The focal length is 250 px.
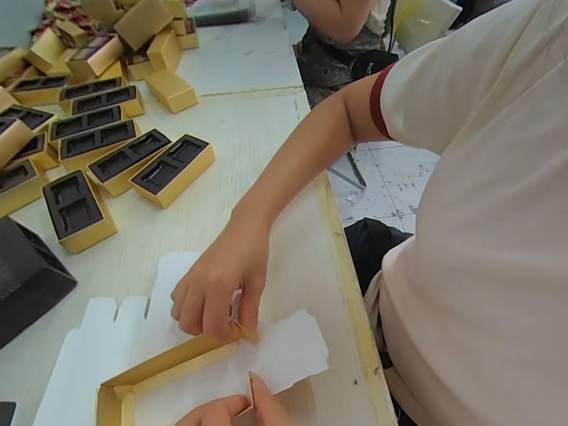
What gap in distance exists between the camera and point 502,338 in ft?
0.552

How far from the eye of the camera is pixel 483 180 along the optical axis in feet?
0.635

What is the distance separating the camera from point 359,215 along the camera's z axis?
1.214 metres

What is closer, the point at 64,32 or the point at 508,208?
the point at 508,208

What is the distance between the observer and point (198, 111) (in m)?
0.490

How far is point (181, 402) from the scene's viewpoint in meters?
0.218

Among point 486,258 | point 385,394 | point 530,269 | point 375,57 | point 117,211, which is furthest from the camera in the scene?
point 375,57

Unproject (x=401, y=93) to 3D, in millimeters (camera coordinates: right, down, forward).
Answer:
(113, -114, 244)

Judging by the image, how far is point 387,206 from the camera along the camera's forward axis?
1.233 metres

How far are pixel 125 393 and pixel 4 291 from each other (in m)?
0.157

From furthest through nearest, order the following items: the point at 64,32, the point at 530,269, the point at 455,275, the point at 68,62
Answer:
the point at 64,32 > the point at 68,62 > the point at 455,275 > the point at 530,269

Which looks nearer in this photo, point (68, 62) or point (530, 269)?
point (530, 269)

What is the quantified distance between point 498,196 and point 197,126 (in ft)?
1.444

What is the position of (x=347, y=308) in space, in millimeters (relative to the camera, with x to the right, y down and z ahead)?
(68, 103, 272)

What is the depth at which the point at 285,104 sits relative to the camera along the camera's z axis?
492 mm

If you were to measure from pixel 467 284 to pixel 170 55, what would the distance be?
30.97 inches

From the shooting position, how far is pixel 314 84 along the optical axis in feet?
2.700

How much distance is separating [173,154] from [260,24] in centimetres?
55.0

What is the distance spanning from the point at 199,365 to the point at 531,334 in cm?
25.0

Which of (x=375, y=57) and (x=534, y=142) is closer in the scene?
(x=534, y=142)

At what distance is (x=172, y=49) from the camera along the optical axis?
0.639m

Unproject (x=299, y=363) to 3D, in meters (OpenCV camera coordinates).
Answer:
(0.013, 0.131, 0.220)

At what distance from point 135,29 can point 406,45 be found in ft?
2.593
